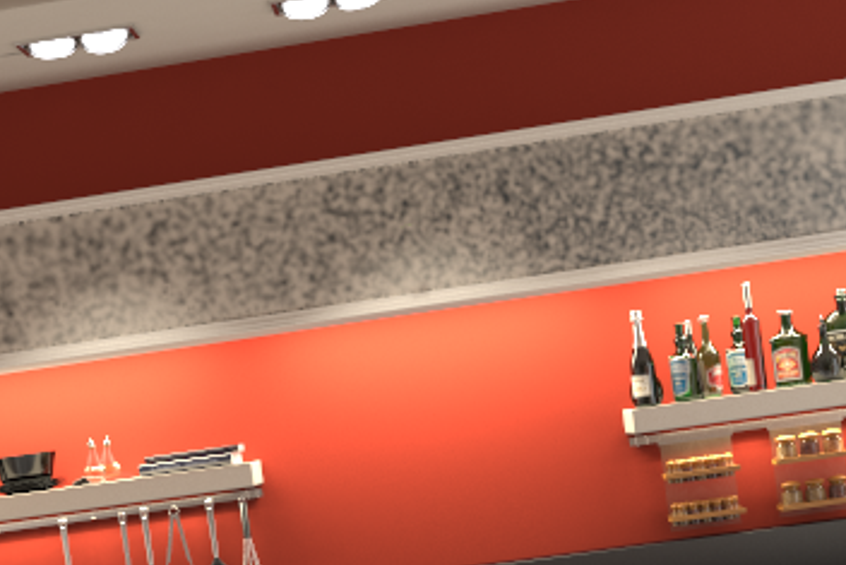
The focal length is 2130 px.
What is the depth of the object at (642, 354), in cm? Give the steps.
Edge pixels: (639, 309), (644, 406)
Physical size: about 32.9 cm
Apparent size = sqrt((644 - 639)^2 + (406 - 309)^2) = 97 px
Depth = focal length * physical size / apparent size = 2130 * 32.9 / 97 = 722.4 cm
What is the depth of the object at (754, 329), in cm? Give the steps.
Edge pixels: (742, 285), (765, 389)
Physical size: about 36.1 cm
Apparent size = sqrt((765 - 742)^2 + (389 - 285)^2) = 107 px
Depth = focal length * physical size / apparent size = 2130 * 36.1 / 107 = 718.6 cm
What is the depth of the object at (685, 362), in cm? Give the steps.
Edge pixels: (680, 323), (686, 401)
Physical size: about 26.3 cm
Apparent size = sqrt((686 - 680)^2 + (401 - 323)^2) = 78 px
Depth = focal length * physical size / apparent size = 2130 * 26.3 / 78 = 718.2 cm
